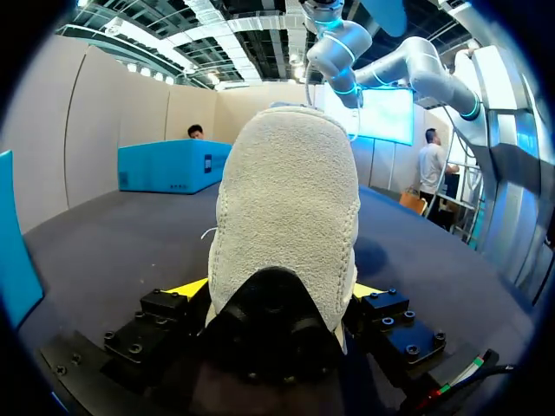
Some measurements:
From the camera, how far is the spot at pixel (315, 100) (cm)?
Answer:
roughly 205.1 cm
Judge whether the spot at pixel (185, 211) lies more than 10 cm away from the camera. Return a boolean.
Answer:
true
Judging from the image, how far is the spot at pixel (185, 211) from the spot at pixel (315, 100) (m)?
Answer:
roughly 2.372 m
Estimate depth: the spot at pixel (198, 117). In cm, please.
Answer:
roughly 220.0 cm
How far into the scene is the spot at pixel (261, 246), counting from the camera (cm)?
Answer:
roughly 6.9 cm
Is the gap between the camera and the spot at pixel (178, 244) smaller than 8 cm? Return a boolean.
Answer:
false
